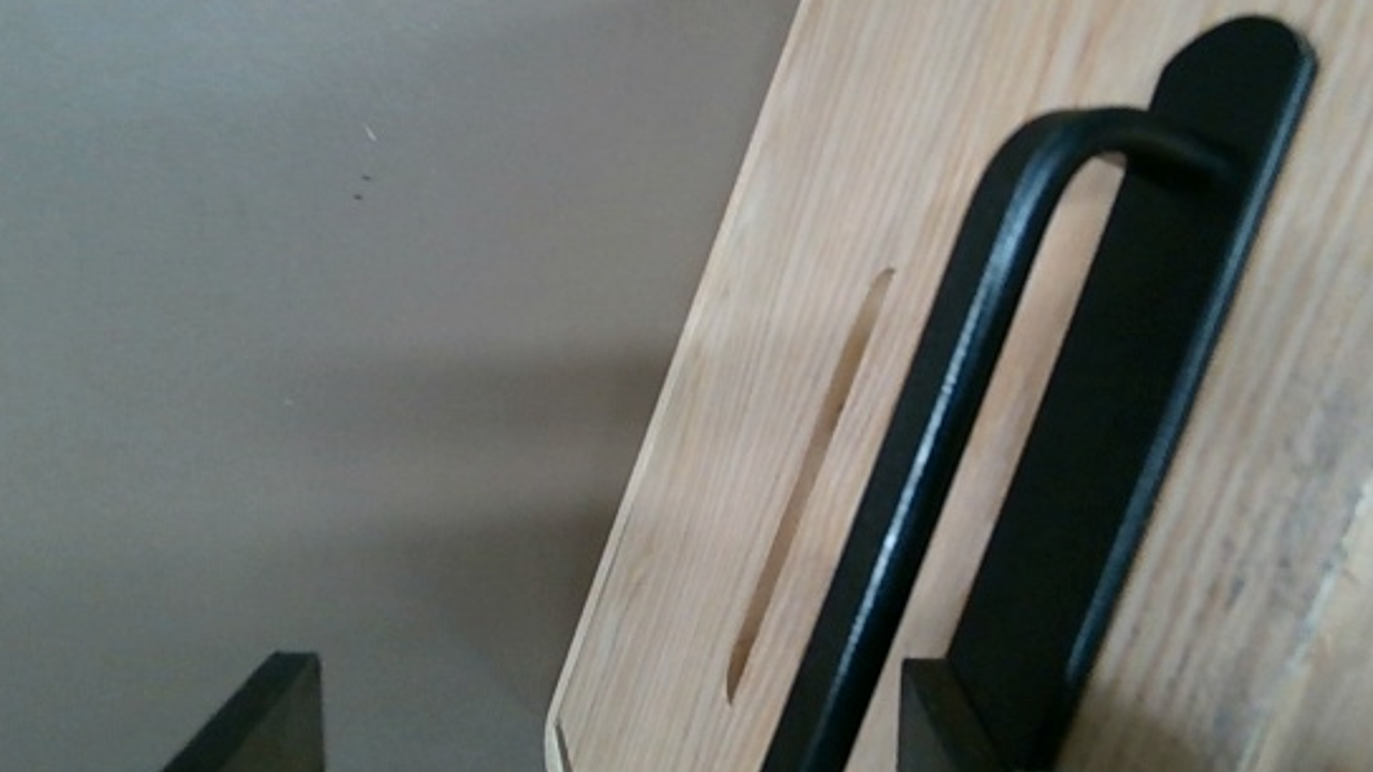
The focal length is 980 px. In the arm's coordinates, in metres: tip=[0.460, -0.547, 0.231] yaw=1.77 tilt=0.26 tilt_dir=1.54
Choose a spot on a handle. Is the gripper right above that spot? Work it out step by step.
Handle: at (950, 420)
Spot straight below the gripper: (496, 321)
Offset right in the picture ≈ 0.044 m
Offset up in the picture ≈ 0.042 m (measured in the arm's xy plane; from this camera angle, the point appears below the landing spot)
Picture right, in the arm's axes = (cos(yaw), sin(yaw)) = (cos(1.77), sin(1.77)) = (-0.198, 0.980)
Picture up, in the arm's axes = (-sin(yaw), cos(yaw)) = (-0.980, -0.198)
Move = offset right × picture right + offset up × picture up = 0.044 × (-0.198, 0.980) + 0.042 × (-0.980, -0.198) = (-0.050, 0.035) m
New position = tip + move = (0.460, -0.547) + (-0.050, 0.035) = (0.410, -0.512) m
Distance to move = √((-0.050)² + 0.035²) = 0.061 m
Lined up (within 0.02 m)? 0.061 ≥ 0.02, so no
